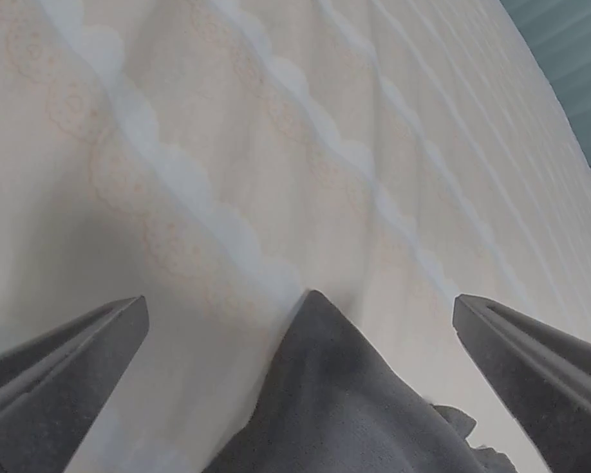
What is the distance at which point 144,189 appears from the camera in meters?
0.10

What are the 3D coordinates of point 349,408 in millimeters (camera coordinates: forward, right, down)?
(115, 18, 61)

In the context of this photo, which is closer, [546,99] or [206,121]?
[206,121]

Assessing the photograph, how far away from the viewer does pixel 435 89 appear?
0.828 ft

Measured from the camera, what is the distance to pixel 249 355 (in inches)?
4.68

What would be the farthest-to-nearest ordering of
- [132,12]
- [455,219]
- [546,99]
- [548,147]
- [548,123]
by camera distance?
[546,99], [548,123], [548,147], [455,219], [132,12]

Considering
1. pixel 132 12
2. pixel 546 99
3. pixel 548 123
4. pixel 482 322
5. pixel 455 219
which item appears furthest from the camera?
pixel 546 99

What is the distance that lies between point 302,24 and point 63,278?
16.9 centimetres

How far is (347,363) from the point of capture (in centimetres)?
12.3

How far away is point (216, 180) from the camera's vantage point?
0.12m

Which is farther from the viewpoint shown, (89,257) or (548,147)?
(548,147)

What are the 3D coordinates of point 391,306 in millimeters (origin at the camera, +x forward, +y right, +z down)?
(169, 48, 37)

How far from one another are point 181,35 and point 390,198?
0.446ft

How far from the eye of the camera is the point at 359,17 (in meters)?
0.20

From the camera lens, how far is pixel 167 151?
11.0 cm

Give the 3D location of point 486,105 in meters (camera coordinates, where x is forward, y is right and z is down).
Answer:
(0.334, 0.226, -0.141)

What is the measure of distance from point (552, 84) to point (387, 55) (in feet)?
4.90

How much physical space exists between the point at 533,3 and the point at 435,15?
118.2 cm

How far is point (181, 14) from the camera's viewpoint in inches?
4.61

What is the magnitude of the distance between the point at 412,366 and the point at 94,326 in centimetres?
15.1

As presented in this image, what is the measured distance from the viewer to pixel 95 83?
0.308 feet

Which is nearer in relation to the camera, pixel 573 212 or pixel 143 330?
pixel 143 330

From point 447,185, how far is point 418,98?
0.231ft
